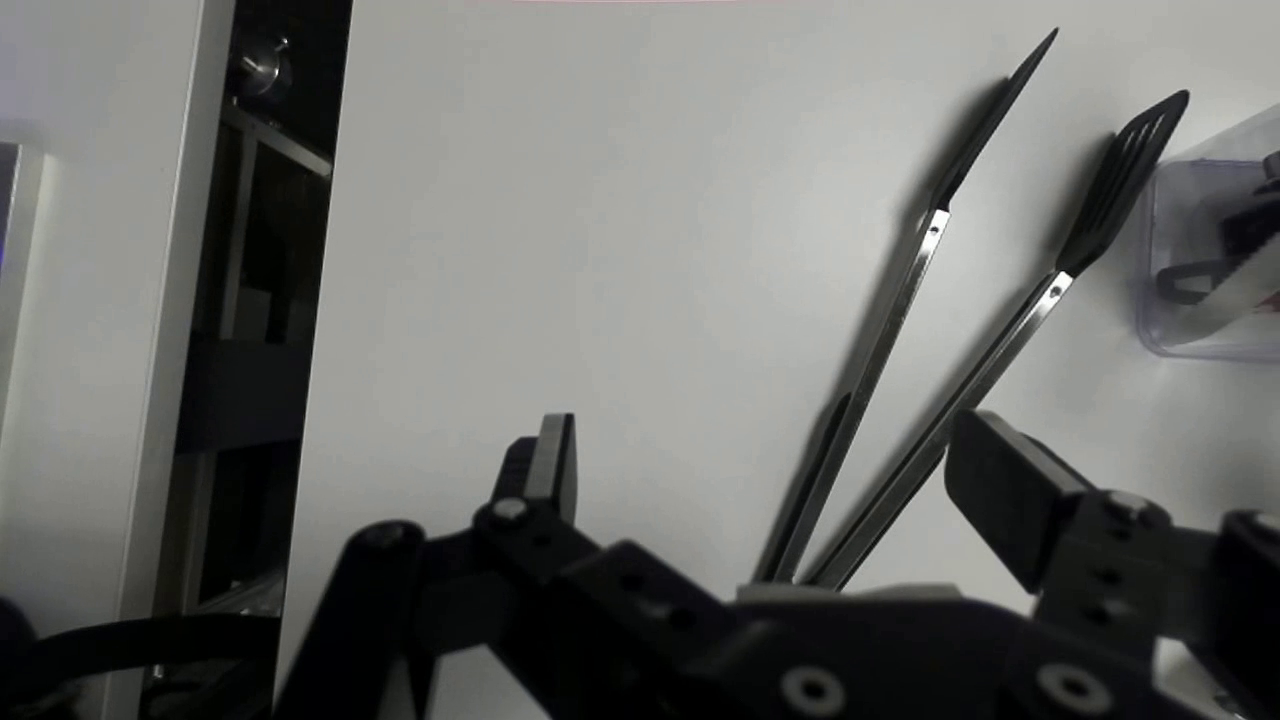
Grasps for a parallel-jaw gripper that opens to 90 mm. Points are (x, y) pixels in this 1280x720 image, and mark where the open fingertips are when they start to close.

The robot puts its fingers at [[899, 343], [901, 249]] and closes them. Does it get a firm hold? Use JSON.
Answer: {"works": false, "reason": "too_narrow"}

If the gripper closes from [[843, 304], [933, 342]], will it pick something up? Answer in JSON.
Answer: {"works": true}

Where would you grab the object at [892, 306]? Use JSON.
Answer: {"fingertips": [[856, 314], [916, 339]]}

